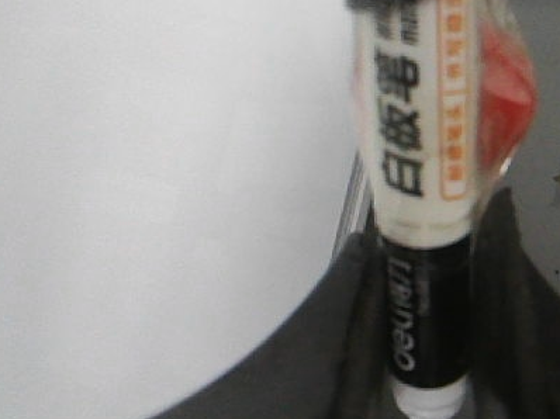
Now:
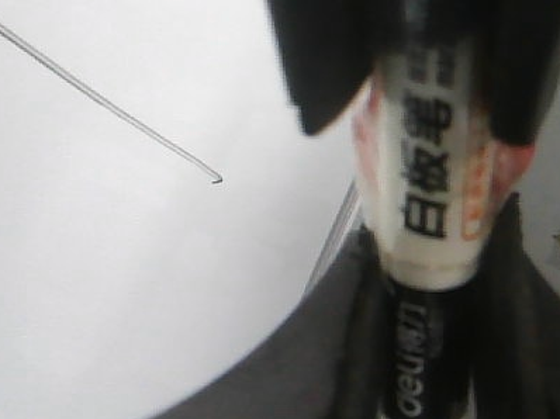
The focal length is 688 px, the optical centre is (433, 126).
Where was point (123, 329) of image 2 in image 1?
[146, 388]
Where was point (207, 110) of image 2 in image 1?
[187, 160]
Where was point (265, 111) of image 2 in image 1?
[245, 148]
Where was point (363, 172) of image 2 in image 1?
moved
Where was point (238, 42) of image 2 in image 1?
[205, 86]
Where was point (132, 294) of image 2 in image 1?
[149, 353]
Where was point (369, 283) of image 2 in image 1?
on the gripper
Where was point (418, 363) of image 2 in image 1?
moved
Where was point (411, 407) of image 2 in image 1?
moved
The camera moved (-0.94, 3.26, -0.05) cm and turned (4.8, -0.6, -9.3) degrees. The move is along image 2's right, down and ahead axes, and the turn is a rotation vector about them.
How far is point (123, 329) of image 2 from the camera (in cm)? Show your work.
Match in image 1: (146, 388)
Lens distortion: small
Without the rotation = (146, 388) rotated by (-4.8, 0.6, 9.3) degrees = (101, 403)
Disparity in y = 403 - 329 = 74 px
Pixels from centre = 403 - 126 = 277 px
Depth = (focal length × move down - pixels from centre × move ahead) / disparity = (688 × 3.26 - 277 × (-0.05)) / 74 = (2242.88 - (-13.85)) / 74 = 2256.73 / 74 = 30.5 cm
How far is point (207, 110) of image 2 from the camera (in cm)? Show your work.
Match in image 1: (187, 160)
Lens distortion: small
Without the rotation = (187, 160) rotated by (-4.8, 0.6, 9.3) degrees = (187, 178)
Disparity in y = 178 - 110 = 68 px
Pixels from centre = 178 - 126 = 52 px
Depth = (focal length × move down - pixels from centre × move ahead) / disparity = (688 × 3.26 - 52 × (-0.05)) / 68 = (2242.88 - (-2.6)) / 68 = 2245.48 / 68 = 33.0 cm
